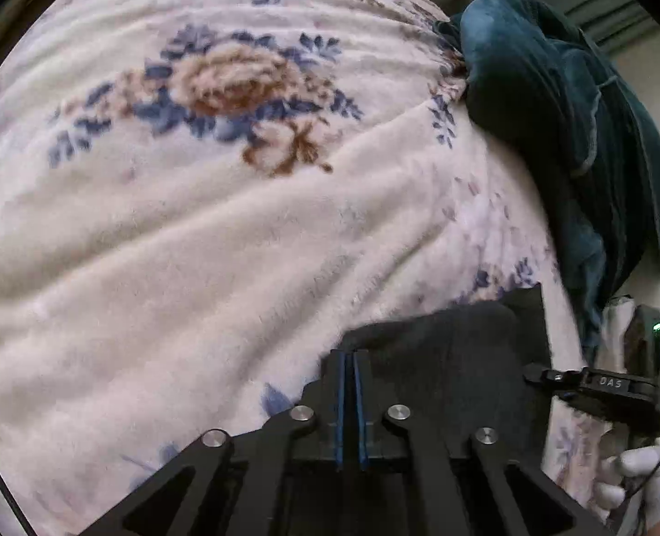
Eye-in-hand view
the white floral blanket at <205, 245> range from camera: 12.8 cm
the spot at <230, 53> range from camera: 17.2 cm
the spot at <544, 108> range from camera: 27.2 cm
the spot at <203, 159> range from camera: 14.0 cm
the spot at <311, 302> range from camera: 14.8 cm
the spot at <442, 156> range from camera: 26.1 cm
